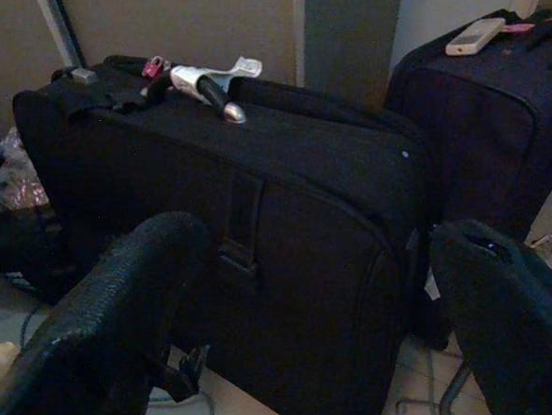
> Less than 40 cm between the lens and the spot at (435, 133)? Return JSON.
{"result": false}
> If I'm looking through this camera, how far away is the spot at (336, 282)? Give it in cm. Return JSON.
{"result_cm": 39.8}
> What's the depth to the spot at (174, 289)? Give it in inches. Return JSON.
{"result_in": 3.3}
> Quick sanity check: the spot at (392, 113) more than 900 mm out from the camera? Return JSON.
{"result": false}
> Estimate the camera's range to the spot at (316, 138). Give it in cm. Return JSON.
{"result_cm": 43.7}
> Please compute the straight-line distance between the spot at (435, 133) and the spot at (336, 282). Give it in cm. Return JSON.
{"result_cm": 29.0}
